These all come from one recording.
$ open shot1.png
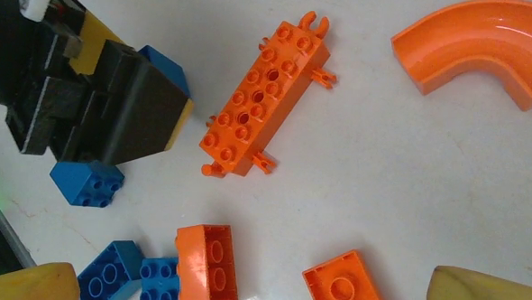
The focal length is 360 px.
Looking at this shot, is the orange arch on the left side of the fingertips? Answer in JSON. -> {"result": false}
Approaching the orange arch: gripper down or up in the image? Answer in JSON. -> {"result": "up"}
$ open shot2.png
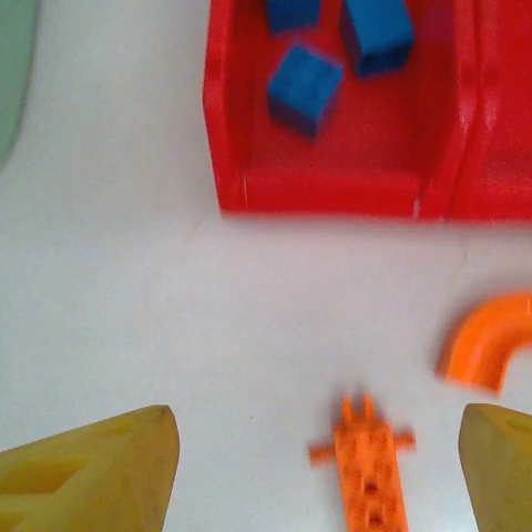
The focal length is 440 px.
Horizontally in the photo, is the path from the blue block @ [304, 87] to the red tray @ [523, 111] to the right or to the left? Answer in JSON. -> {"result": "right"}
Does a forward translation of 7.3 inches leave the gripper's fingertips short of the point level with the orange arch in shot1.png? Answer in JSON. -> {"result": false}
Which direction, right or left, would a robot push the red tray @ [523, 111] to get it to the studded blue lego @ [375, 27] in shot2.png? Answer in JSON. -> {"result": "left"}
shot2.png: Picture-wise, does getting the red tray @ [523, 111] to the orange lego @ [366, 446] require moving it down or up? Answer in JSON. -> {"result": "down"}
